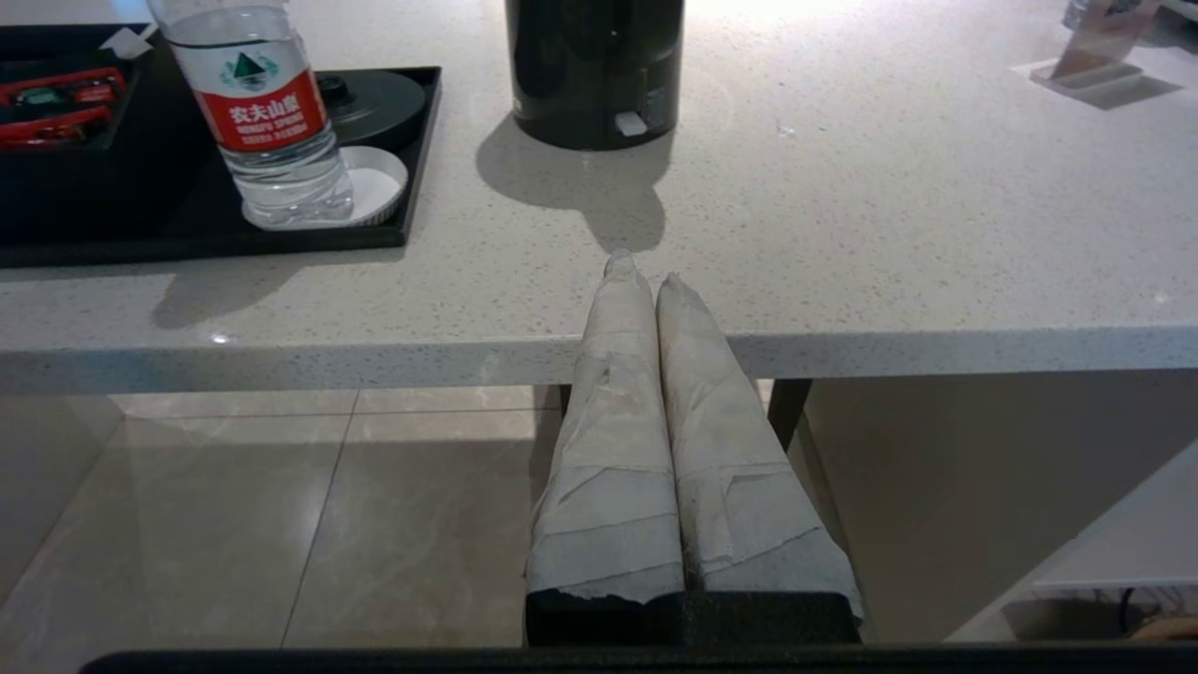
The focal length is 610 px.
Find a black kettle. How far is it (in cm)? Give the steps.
Pixel: (594, 65)
Endpoints: (511, 75), (679, 75)
Span in pixels = 679 − 511 = 168 px
Actual span ≈ 12.2 cm
Depth = focal length × actual span ÷ span in pixels = 610 × 12.2 ÷ 168 = 44.3 cm
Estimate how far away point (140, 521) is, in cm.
114.3
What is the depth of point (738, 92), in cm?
53.0
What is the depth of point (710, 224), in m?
0.403
